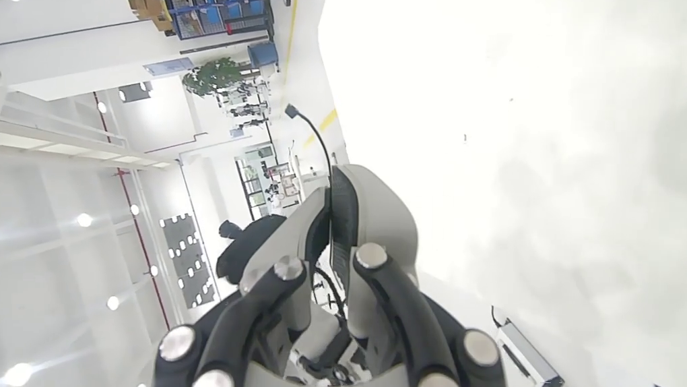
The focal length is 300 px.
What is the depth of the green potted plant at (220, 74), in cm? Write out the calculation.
Actual size ~ 117.0 cm
Endpoints: (184, 86), (241, 68)
Size in the image = sqrt((241 - 184)**2 + (86 - 68)**2) = 60 px
Distance from the camera = focal length * actual size / size in the image = 300 * 117.0 / 60 = 585.0 cm
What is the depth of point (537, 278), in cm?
28.7
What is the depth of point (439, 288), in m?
2.042
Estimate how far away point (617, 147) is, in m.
0.194
